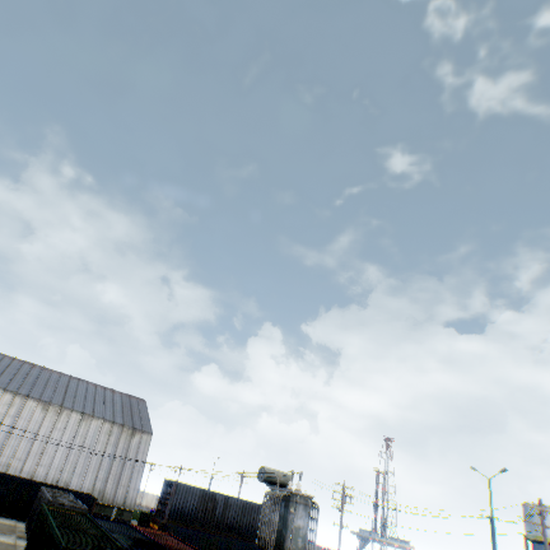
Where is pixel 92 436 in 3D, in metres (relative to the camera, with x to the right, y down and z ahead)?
(-24.36, 21.33, 51.31)

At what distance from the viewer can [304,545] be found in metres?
18.0

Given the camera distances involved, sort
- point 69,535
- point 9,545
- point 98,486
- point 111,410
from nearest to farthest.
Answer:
point 69,535
point 9,545
point 98,486
point 111,410

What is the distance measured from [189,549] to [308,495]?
7009mm

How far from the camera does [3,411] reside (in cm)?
4684

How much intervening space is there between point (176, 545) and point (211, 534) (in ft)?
45.7

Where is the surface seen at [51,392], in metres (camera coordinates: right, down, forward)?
(-31.31, 16.47, 53.47)

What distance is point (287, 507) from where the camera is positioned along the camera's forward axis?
63.0 ft

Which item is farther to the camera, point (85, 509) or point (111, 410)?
point (111, 410)

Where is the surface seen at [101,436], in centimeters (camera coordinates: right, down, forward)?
(-2342, 2154, 5194)

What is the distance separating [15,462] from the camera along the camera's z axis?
148 feet

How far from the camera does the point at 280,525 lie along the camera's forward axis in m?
19.0

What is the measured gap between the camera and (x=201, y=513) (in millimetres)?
32608

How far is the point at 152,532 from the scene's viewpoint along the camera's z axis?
22.9 meters

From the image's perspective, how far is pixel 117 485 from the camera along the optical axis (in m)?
50.0

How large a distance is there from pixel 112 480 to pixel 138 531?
33774mm

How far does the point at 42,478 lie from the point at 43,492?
19.8m

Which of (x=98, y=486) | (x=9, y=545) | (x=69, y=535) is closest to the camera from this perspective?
(x=69, y=535)

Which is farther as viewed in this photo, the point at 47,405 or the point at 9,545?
the point at 47,405

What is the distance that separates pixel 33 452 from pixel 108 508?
11491 millimetres

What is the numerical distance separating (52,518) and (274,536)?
33.6ft

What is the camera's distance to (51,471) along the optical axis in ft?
153

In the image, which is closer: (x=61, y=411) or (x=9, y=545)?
(x=9, y=545)
